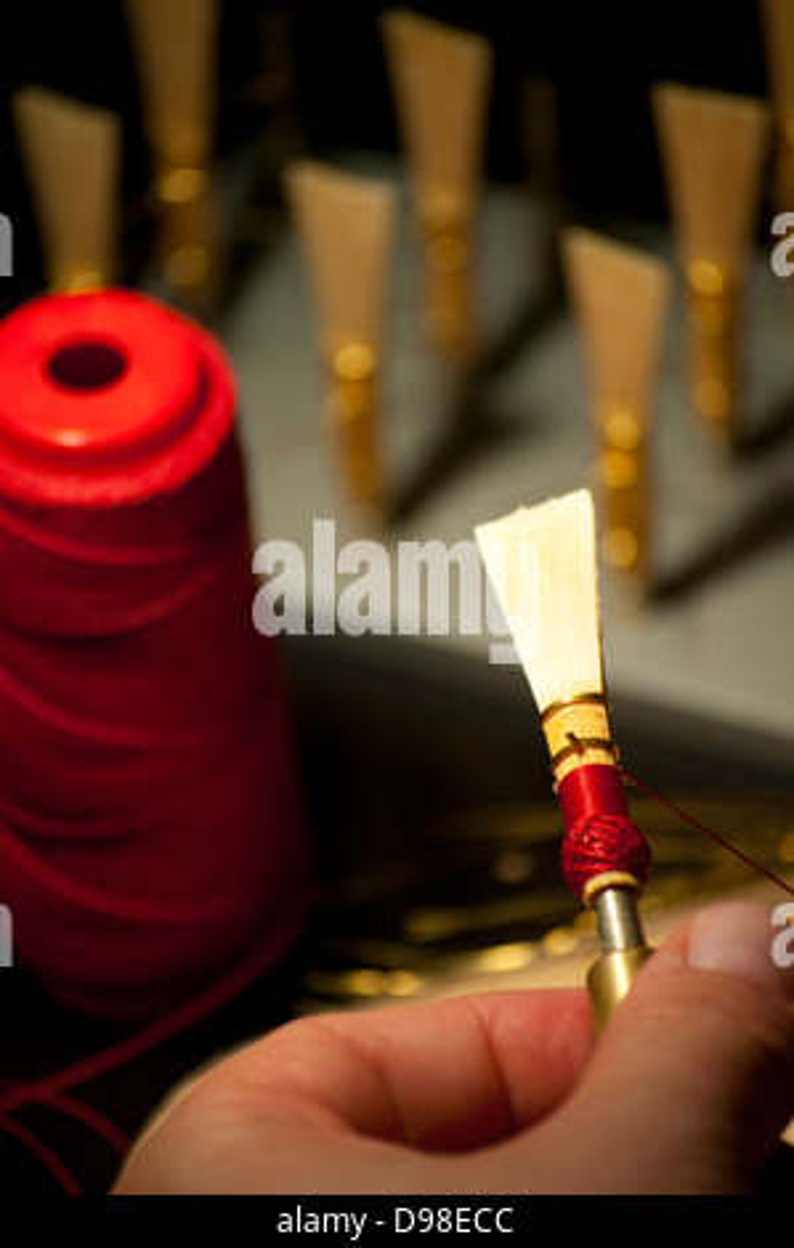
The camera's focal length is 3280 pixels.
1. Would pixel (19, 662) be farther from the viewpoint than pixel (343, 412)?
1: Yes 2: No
2
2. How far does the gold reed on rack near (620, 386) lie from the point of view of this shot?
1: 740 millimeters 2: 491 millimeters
2
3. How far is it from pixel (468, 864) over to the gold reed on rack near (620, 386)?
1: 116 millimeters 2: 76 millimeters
2
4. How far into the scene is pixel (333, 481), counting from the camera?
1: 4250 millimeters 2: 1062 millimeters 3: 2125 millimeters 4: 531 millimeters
4
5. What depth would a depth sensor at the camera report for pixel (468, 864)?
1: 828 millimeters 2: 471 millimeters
2
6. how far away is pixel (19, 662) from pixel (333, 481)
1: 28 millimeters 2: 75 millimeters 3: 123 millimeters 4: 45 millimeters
3
